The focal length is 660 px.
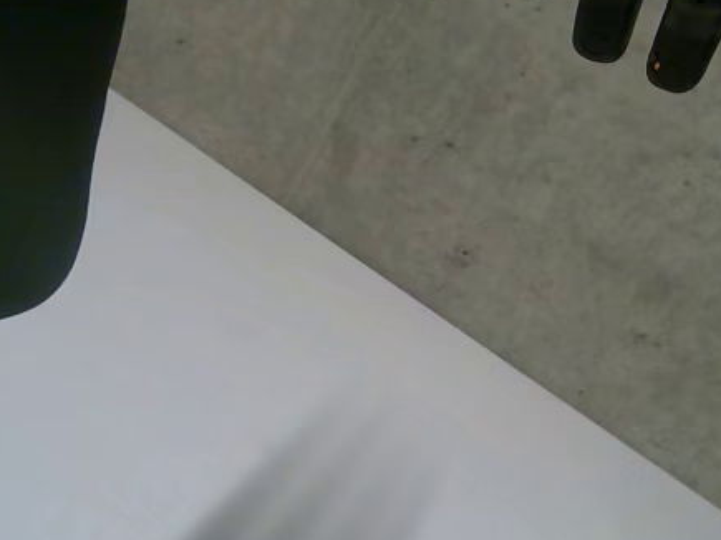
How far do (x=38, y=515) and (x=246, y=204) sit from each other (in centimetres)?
45.8

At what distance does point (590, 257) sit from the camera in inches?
26.12

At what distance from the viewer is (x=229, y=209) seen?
2.290 ft

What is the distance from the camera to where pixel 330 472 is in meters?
0.432

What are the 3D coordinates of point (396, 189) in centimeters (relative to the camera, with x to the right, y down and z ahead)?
(4.1, -9.0, 72.5)

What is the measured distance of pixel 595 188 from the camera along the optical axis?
645mm

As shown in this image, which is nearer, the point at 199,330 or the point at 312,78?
the point at 199,330

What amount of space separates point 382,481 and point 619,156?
0.396m

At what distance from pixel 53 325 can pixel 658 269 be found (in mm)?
540

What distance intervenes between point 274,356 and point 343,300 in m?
0.152

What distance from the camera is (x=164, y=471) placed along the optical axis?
1.212 ft

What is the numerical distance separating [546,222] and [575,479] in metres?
0.254

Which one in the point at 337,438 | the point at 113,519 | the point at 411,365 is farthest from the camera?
the point at 411,365

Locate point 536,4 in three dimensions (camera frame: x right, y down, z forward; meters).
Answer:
(0.174, -0.263, 0.623)

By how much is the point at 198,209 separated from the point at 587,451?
1.487 ft

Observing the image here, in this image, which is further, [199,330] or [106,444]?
[199,330]

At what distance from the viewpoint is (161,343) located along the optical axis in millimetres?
460

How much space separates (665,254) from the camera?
2.084 feet

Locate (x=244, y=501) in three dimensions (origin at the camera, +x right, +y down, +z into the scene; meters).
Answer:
(-0.065, 0.130, 0.379)

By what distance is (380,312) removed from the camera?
2.187ft

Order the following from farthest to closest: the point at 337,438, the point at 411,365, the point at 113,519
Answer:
the point at 411,365 → the point at 337,438 → the point at 113,519

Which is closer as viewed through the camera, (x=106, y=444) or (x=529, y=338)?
(x=106, y=444)

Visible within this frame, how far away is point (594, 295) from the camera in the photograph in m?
0.671
